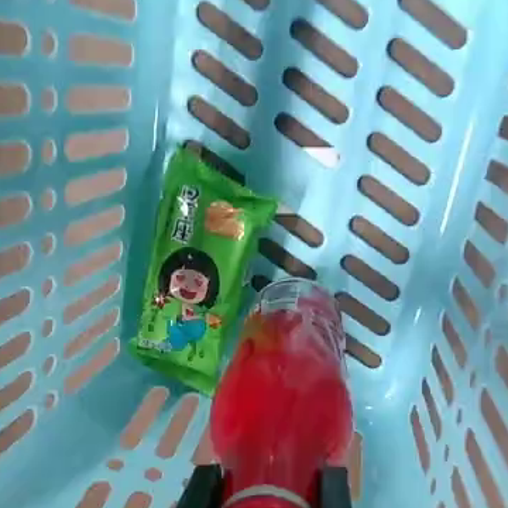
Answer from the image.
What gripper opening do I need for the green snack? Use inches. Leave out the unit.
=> 1.9
